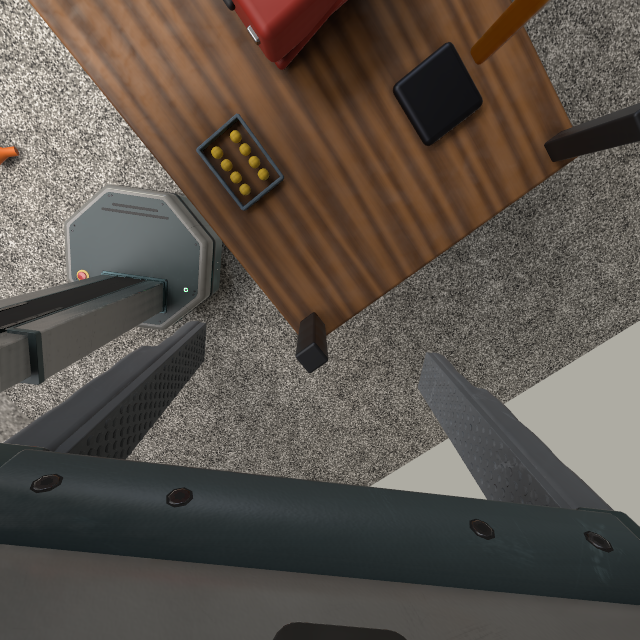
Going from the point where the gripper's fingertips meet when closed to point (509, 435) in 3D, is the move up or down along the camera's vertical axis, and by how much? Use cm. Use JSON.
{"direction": "down", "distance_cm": 2.0}

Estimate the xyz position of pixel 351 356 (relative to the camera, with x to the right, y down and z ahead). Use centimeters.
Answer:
(16.0, 18.5, 176.9)

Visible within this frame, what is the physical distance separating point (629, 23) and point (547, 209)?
0.738 meters

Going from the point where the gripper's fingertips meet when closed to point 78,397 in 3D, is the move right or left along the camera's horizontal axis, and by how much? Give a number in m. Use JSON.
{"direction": "left", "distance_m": 0.074}

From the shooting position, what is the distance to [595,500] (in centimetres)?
9.8

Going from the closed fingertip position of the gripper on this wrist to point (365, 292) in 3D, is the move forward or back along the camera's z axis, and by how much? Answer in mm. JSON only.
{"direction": "forward", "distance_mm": 673}

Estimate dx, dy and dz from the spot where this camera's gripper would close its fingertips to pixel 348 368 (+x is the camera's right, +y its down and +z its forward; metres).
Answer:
(0.149, 0.227, 1.580)

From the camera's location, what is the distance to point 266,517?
6.4cm

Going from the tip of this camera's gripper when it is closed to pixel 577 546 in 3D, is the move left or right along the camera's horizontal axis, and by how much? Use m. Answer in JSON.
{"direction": "right", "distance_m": 0.053}

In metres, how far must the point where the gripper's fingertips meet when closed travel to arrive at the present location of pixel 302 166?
0.699

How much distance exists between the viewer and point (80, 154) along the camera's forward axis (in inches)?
58.94

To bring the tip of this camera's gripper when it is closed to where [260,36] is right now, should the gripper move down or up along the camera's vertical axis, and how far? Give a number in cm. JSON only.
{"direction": "up", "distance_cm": 51.9}

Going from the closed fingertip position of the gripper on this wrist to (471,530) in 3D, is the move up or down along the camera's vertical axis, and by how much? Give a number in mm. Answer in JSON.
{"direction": "down", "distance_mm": 19}

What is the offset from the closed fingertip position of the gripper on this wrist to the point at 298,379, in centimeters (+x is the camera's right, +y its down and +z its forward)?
(-10.8, 28.6, 159.3)

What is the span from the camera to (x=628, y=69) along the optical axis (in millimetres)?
1438

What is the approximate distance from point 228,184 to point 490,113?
1.994 feet

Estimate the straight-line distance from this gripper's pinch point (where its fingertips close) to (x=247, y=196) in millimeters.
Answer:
701

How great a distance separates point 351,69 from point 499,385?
5.389ft

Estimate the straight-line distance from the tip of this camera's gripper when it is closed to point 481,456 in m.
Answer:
0.102

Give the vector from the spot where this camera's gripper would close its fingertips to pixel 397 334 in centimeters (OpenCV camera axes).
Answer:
(39.0, 5.1, 153.3)
